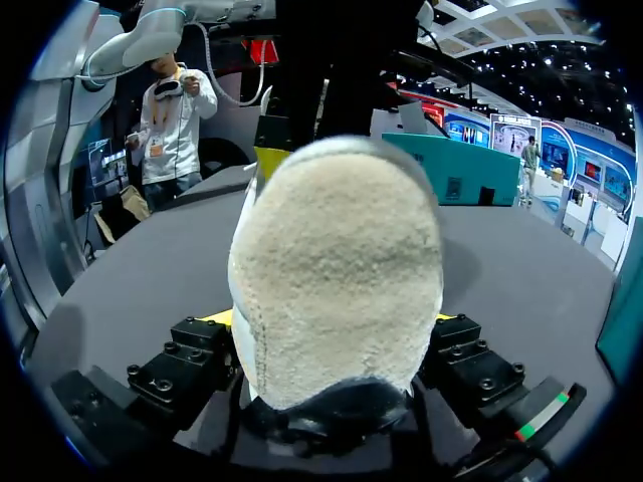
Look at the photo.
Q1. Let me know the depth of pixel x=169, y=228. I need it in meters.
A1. That's 0.286 meters.

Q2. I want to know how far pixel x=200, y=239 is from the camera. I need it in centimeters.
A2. I'd say 25.6 centimeters.

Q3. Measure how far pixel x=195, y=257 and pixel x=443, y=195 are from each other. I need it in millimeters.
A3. approx 444 millimeters

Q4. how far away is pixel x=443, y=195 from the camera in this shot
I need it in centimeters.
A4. The depth is 38.7 centimeters.

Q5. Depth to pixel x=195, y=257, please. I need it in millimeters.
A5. Pixel x=195, y=257 sits about 216 millimeters away.

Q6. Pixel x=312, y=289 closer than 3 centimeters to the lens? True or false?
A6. False.

